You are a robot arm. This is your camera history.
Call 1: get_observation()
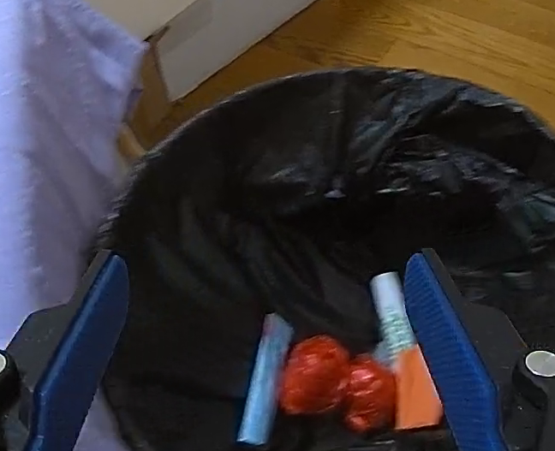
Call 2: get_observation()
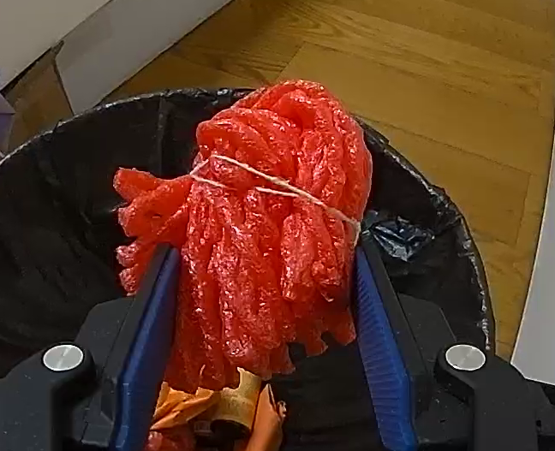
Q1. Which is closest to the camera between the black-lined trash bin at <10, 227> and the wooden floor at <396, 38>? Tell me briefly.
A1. The black-lined trash bin.

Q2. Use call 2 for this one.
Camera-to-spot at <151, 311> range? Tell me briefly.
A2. It's about 9.5 centimetres away.

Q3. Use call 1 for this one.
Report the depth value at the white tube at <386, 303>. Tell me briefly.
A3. The depth is 34.4 centimetres.

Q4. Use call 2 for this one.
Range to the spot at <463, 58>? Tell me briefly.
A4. 118.1 centimetres or so.

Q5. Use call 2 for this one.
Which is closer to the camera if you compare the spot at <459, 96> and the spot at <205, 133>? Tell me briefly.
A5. The spot at <205, 133> is the nearer one.

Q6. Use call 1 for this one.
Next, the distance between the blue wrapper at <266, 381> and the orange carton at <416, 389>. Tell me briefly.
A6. Roughly 8.8 centimetres in a straight line.

